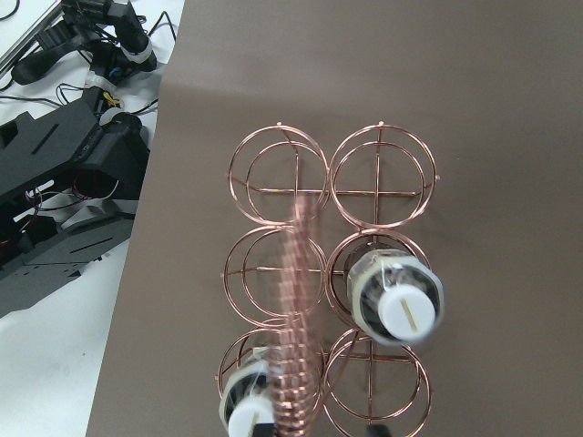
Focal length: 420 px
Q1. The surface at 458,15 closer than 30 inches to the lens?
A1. Yes

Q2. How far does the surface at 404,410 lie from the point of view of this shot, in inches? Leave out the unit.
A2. 17.4

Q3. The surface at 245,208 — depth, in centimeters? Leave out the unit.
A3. 48.6

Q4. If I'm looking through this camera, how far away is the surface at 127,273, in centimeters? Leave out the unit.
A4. 50.3

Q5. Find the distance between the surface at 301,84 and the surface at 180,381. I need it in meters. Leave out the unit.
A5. 0.367

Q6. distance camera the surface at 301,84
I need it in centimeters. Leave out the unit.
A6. 48.4

